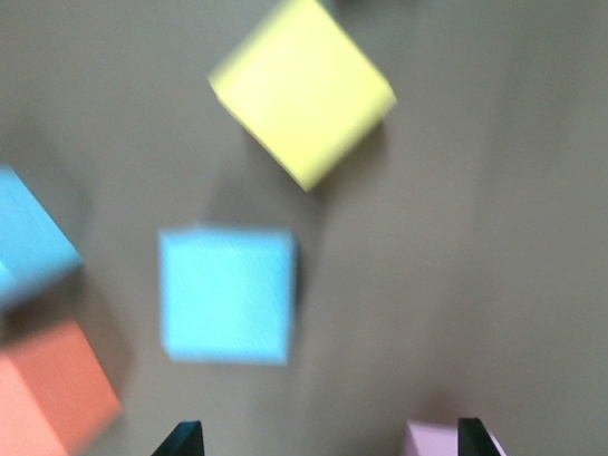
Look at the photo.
- Does the yellow block at column 298, row 84 appear on the left or right relative to the tool tip?
= left
- Does the orange block at column 58, row 398 appear on the left or right relative to the tool tip?
= left
- Does the blue block at column 227, row 278 appear on the left or right relative to the tool tip?
= left
- If I'm looking through this camera, how far away is the orange block at column 58, row 398 (cm)? Digits only.
= 23.4
- Looking through the gripper camera, what's the vertical distance between the gripper's aim line and the blue block at column 227, row 278 (cm)?
= up by 5.0
